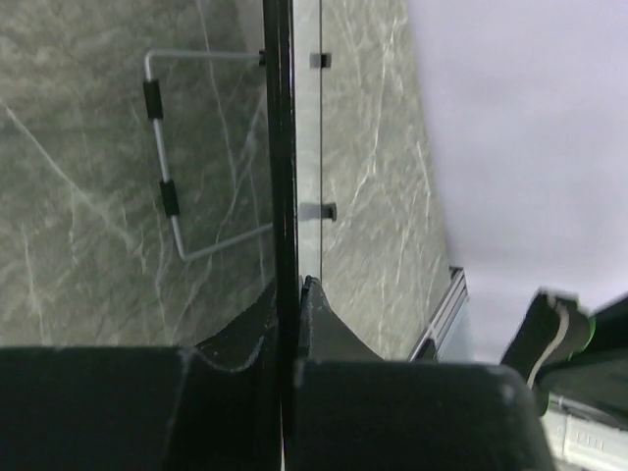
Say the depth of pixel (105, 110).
Roughly 9.9 in from the viewpoint.

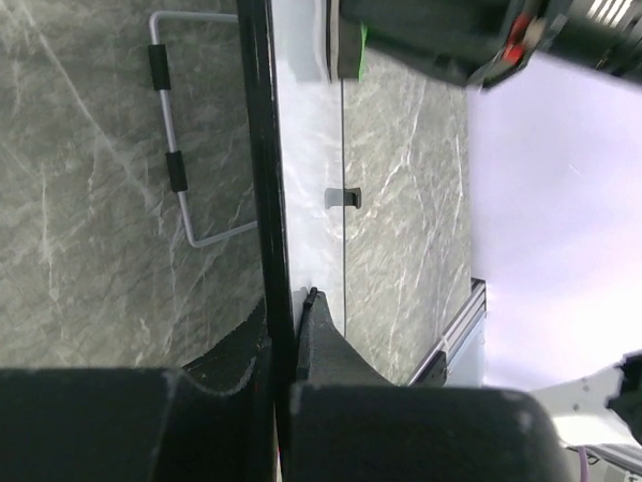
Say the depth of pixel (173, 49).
Roughly 10.5 in from the viewpoint.

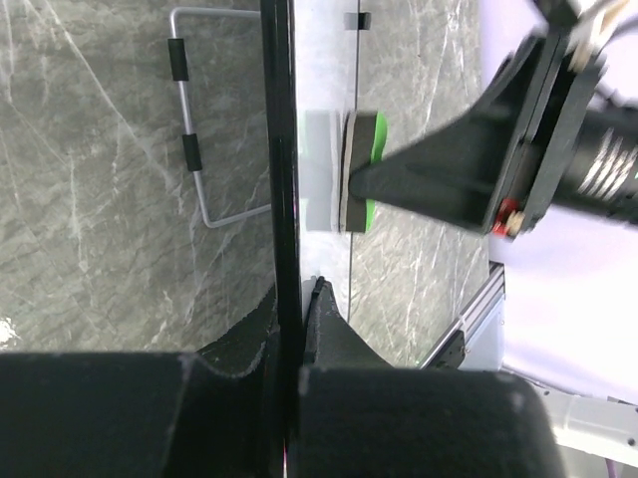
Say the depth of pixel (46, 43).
Roughly 8.5 in from the viewpoint.

